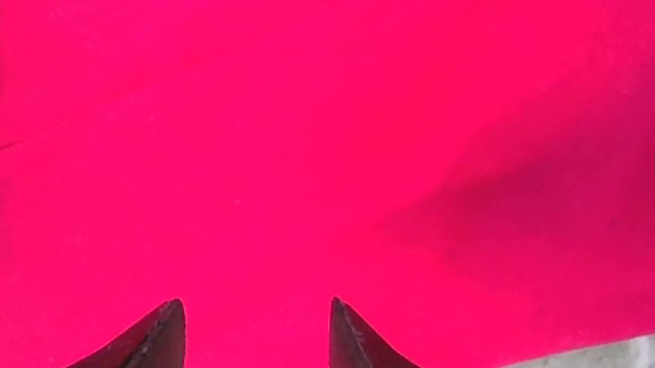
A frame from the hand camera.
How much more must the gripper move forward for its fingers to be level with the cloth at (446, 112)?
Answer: Roughly 2.8in
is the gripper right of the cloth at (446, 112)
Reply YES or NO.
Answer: NO
